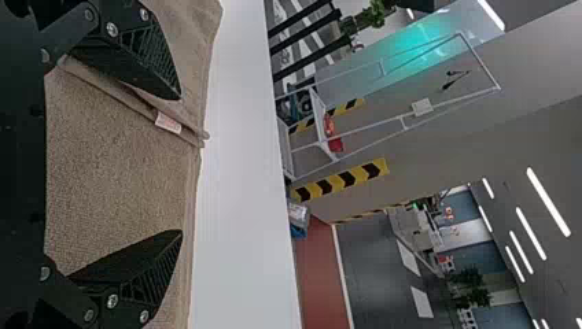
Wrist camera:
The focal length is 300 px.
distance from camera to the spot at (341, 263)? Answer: ~2987 mm.
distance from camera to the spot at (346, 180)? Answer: ~2266 mm.
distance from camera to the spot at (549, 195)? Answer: ~4962 mm.
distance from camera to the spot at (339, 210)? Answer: ~2712 mm.
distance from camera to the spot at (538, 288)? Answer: ~8460 mm.
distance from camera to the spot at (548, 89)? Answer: ~1780 mm.
